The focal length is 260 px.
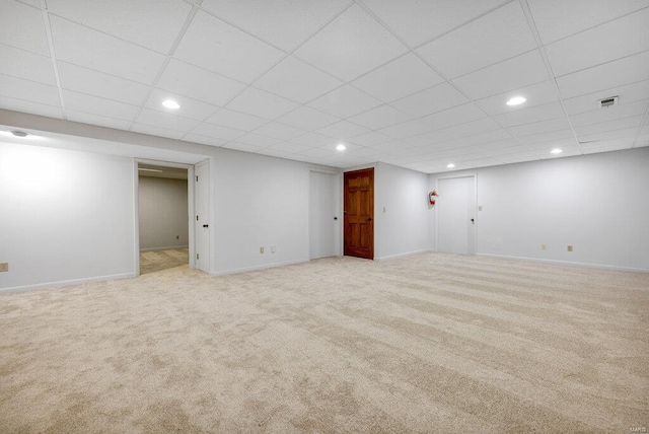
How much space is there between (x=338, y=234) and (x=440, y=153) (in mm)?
3476

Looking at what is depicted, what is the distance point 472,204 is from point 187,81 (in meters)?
7.91

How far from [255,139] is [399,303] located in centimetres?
356

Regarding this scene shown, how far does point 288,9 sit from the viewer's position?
5.51ft

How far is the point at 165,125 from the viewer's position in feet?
12.6

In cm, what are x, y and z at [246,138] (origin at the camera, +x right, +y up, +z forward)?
(-136, 137, 455)

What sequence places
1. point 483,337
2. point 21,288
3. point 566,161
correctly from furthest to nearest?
point 566,161 → point 21,288 → point 483,337

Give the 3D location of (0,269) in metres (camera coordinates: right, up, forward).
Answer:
(-4.89, -0.79, 3.94)

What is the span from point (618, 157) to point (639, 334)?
5.03 meters

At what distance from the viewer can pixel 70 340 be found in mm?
2518

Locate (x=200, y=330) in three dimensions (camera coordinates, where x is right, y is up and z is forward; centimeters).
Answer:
(-131, -119, 274)

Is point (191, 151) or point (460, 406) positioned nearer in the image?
point (460, 406)

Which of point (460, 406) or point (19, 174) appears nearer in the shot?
point (460, 406)

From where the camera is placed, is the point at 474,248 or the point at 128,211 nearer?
the point at 128,211

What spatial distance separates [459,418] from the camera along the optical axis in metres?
1.54

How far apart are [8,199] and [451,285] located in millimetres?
7157

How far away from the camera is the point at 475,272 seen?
5438 mm

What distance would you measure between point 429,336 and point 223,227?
165 inches

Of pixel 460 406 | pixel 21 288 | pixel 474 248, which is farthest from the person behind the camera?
pixel 474 248

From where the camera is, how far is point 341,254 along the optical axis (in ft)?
25.1

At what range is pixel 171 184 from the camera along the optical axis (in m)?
9.20

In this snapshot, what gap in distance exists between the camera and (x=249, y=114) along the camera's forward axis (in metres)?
3.44

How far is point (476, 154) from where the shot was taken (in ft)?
19.2
